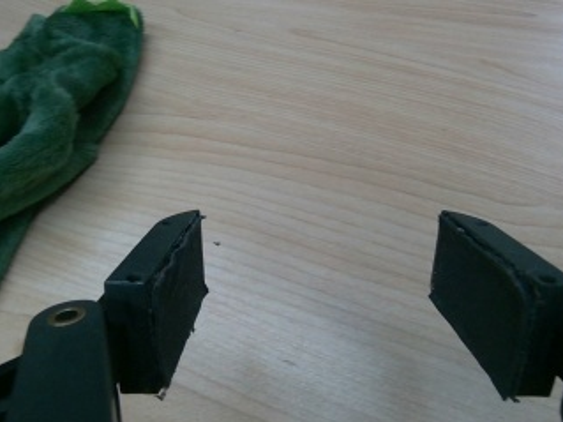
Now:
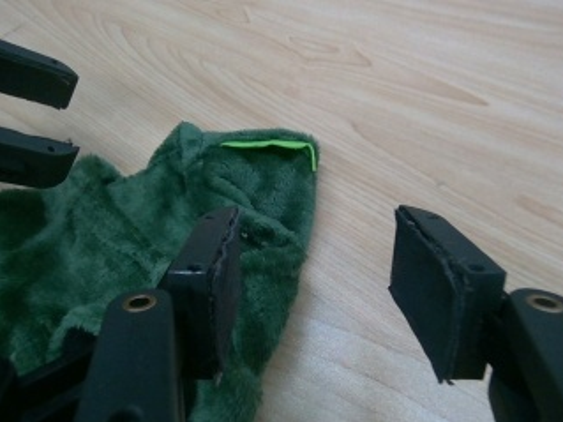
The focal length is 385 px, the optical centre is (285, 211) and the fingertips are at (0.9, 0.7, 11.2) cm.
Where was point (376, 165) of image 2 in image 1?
[192, 28]
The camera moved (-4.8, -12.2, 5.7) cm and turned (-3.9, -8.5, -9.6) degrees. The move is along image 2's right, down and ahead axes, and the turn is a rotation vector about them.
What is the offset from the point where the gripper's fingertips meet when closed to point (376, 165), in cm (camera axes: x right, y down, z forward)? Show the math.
In image 1: (192, 28)
Lens distortion: small
Without the rotation = (192, 28) rotated by (3.9, 8.5, 9.6) degrees = (283, -10)
Shift in y = -10 - 165 = -175 px
Pixels from centre = -10 - 211 = -221 px
Depth = (focal length × move down - pixels from centre × move ahead) / shift = (385 × (-12.2) - (-221) × 5.7) / (-175) = (-4697 - (-1259.7)) / (-175) = -3437.3 / (-175) = 19.6 cm
Right of the camera = (x - centre x) × depth / focal length = (376 - 285) × 19.6 / 385 = 4.6 cm
Down from the camera = (y - centre y) × depth / focal length = (165 - 211) × 19.6 / 385 = -2.3 cm
Offset = (right, down, depth) - fingertips = (4.6, -2.3, 19.6) - (0.9, 0.7, 11.2) = (3.7, -3.0, 8.4) cm
Between the fingers? no
